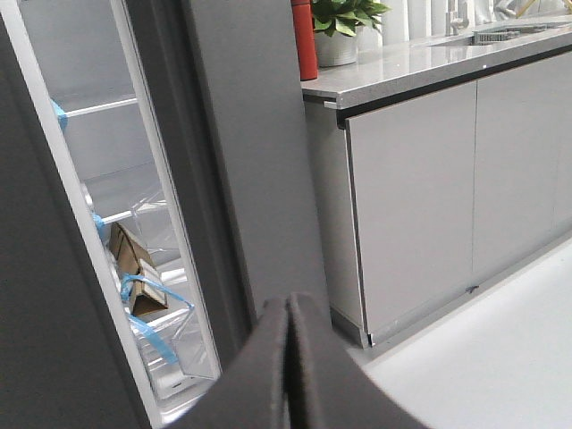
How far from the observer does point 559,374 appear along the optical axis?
1.207 meters

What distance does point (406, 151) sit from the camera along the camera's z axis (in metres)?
1.261

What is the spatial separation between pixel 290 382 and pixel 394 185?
48.24 inches

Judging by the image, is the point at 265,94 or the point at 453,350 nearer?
the point at 265,94

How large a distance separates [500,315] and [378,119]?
0.786 meters

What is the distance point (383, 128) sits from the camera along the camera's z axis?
1185mm

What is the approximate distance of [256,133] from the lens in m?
0.872

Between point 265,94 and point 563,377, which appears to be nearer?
point 265,94

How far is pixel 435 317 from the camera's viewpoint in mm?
1458

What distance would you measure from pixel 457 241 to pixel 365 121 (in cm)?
63.4

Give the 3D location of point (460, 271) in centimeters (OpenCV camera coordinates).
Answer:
(63.1, 23.8, 157.4)

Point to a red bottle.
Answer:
(304, 37)

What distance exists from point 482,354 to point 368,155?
2.228 ft

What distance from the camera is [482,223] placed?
155.8cm

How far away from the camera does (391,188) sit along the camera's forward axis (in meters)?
1.266

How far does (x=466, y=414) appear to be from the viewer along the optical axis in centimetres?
113.5

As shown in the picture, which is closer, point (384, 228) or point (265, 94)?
point (265, 94)

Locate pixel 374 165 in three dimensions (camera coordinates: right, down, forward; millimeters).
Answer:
(252, -105, 1210)
